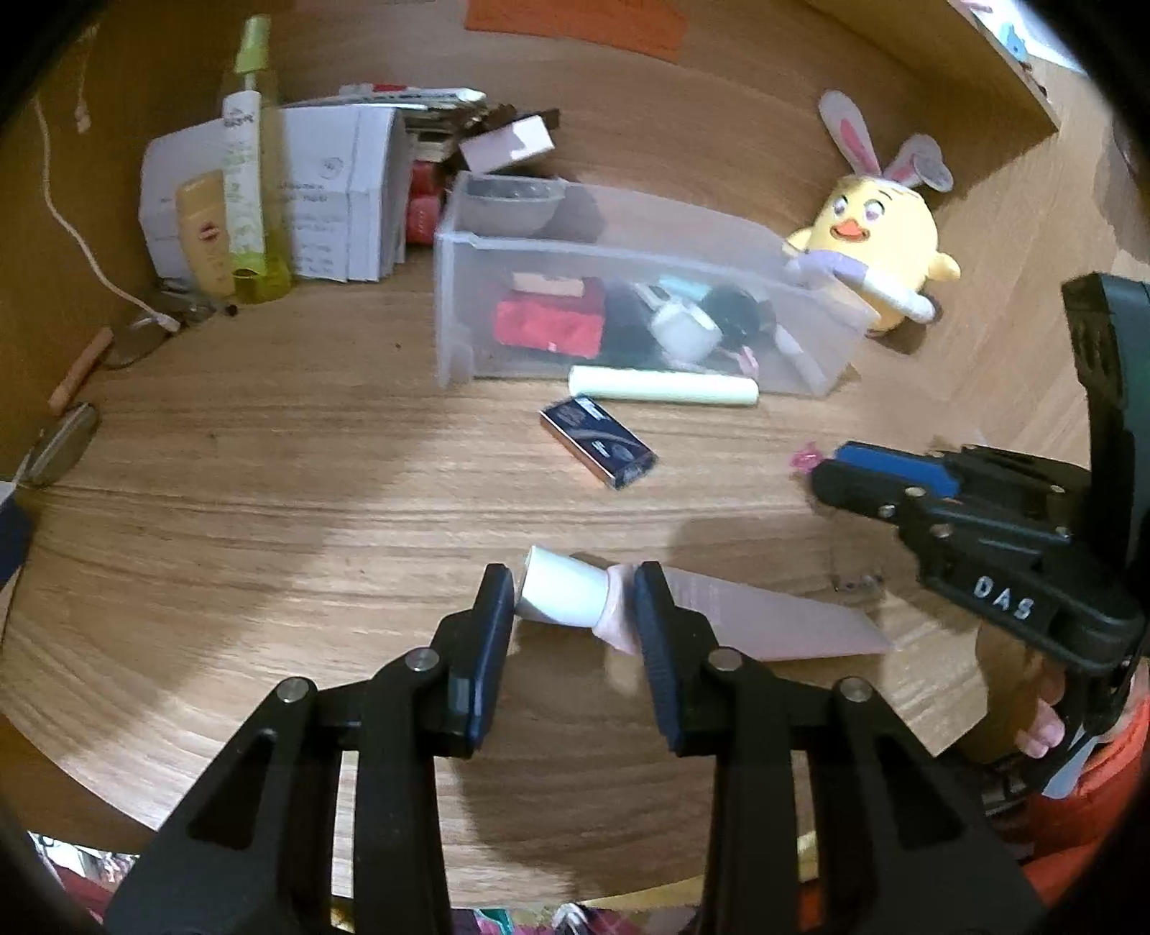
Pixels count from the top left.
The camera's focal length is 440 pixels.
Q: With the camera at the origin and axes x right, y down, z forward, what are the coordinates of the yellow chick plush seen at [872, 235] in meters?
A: 0.289, -0.223, 0.314
